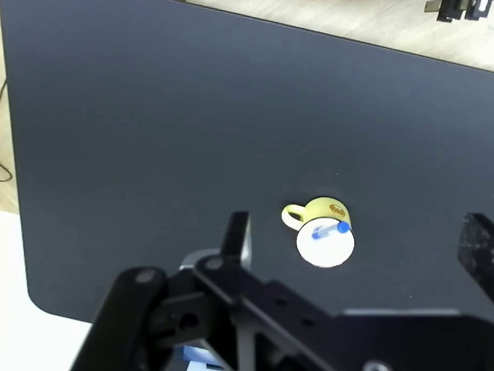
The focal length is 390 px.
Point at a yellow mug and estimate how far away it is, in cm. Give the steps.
Location: (323, 207)
Edge pixels: (281, 215), (347, 211)
Size in the image = √((347 − 281)² + (215 − 211)²) = 66 px
Actual size ≈ 11.4 cm
Depth = focal length × actual size ÷ size in the image = 390 × 11.4 ÷ 66 = 67.4 cm
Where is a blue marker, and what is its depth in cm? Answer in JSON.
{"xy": [321, 233], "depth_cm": 62.1}
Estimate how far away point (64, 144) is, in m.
0.699
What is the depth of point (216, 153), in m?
0.680
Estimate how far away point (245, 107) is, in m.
0.640
